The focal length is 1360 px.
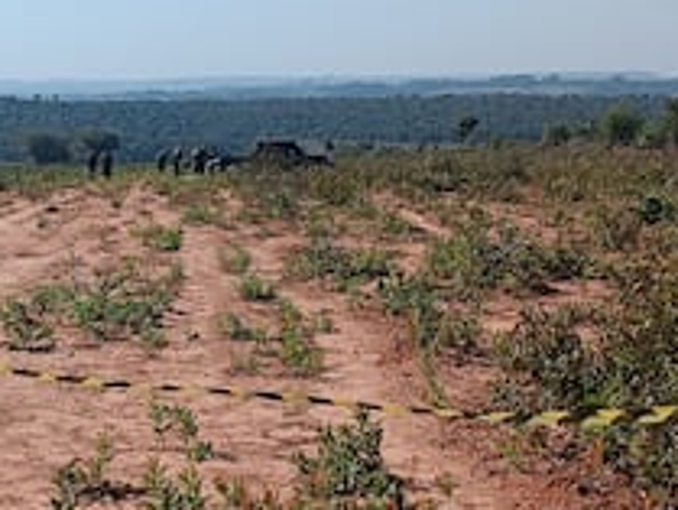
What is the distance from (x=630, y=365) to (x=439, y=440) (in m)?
1.17

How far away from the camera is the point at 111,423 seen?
853 cm

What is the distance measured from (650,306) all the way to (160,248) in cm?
1184

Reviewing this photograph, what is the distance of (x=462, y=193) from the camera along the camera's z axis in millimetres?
29191

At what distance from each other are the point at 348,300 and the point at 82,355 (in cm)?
398

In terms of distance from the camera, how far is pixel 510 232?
19.5 meters

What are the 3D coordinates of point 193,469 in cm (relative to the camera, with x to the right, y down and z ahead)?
(-80, 118, 741)

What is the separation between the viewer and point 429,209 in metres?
25.4

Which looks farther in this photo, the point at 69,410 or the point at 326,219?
the point at 326,219

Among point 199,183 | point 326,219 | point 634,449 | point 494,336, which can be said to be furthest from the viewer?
point 199,183

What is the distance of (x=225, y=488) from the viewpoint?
22.1ft

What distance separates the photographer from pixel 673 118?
5894 centimetres

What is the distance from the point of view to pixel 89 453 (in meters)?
7.80

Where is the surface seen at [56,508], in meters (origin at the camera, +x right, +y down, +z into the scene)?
(-1.33, 1.20, 6.28)

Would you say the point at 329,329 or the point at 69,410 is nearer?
the point at 69,410

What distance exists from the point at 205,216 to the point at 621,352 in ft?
57.2

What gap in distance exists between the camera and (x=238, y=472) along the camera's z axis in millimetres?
7515

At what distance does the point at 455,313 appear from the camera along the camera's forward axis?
13.1 m

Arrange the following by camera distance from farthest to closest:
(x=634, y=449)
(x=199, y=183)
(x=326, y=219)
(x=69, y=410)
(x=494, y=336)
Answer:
1. (x=199, y=183)
2. (x=326, y=219)
3. (x=494, y=336)
4. (x=69, y=410)
5. (x=634, y=449)

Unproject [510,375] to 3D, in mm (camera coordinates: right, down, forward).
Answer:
(1172, 858, 9974)

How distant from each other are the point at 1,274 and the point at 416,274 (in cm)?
506

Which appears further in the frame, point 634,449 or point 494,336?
point 494,336

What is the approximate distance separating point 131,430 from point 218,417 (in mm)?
644
